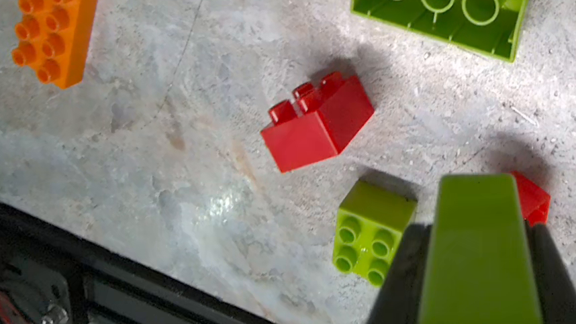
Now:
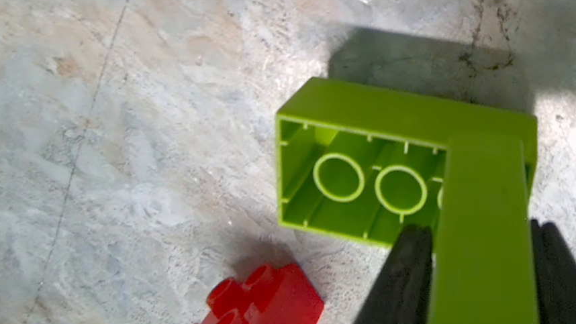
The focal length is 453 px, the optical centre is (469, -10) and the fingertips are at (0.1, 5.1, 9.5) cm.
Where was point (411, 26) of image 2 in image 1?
out of view
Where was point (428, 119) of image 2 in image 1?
out of view
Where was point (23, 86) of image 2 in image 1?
out of view
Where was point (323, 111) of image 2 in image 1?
out of view
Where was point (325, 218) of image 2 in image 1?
[383, 12]
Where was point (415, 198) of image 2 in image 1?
[447, 1]
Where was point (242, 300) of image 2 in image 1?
[317, 91]
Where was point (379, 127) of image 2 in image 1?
out of view
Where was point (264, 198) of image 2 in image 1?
[338, 21]
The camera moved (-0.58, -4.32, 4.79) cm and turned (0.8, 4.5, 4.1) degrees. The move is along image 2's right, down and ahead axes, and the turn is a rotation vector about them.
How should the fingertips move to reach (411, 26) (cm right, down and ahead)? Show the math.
In image 1: out of view, so can't triangulate
Depth ≈ 12.6 cm
Right of the camera = (x - centre x) × depth / focal length = (411 - 469) × 12.6 / 453 = -1.6 cm
Down from the camera = (y - centre y) × depth / focal length = (26 - (-10)) × 12.6 / 453 = 1.0 cm
Offset = (right, down, depth) - fingertips = (-1.6, 1.0, 12.6) - (0.1, 5.1, 9.5) = (-1.7, -4.1, 3.1) cm
Is that point where the fingertips would close? no
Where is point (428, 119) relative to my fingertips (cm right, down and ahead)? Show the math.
In image 1: out of view, so can't triangulate
Depth ≈ 11.5 cm
Right of the camera ≈ -1.0 cm
Down from the camera ≈ 3.0 cm
Offset = (right, down, depth) - fingertips = (-1.0, 3.0, 11.5) - (0.1, 5.1, 9.5) = (-1.1, -2.1, 2.0) cm
Is that point where the fingertips would close? no
